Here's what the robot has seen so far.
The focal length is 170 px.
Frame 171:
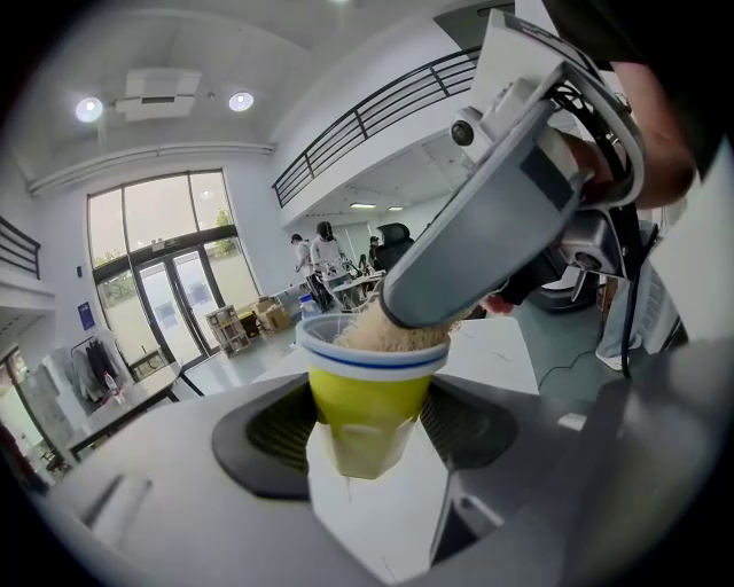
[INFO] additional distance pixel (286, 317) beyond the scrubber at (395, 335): 3.44m
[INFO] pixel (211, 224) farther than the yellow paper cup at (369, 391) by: 3.02m
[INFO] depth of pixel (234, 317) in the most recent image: 2.85m
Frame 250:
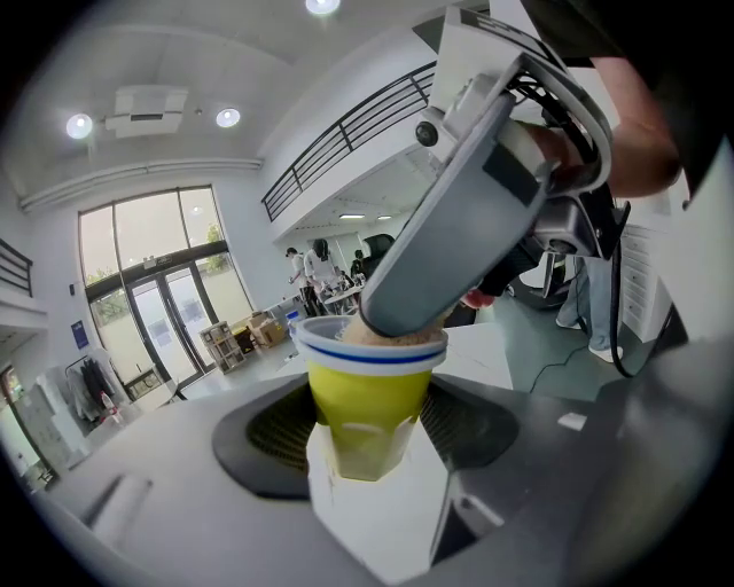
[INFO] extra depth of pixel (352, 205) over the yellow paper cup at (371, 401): 4.43m
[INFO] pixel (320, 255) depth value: 2.19m
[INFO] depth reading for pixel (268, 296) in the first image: 3.69m
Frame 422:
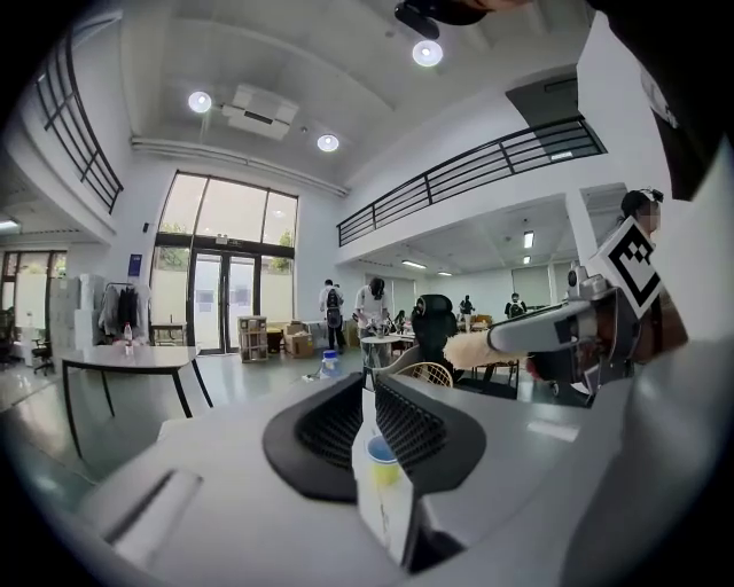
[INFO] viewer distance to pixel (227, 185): 3.24m
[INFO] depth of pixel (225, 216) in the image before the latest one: 3.35m
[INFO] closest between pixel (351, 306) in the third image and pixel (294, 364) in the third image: Pixel (294, 364) in the third image
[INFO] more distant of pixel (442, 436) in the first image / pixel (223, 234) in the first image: Pixel (223, 234) in the first image
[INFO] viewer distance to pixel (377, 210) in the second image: 5.55m
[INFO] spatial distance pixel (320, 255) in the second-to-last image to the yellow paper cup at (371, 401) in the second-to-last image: 2.27m
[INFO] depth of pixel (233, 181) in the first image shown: 3.26m
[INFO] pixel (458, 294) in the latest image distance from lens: 5.84m
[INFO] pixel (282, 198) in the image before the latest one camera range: 3.88m
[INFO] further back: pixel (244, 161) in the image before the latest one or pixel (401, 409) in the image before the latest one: Pixel (244, 161) in the image before the latest one
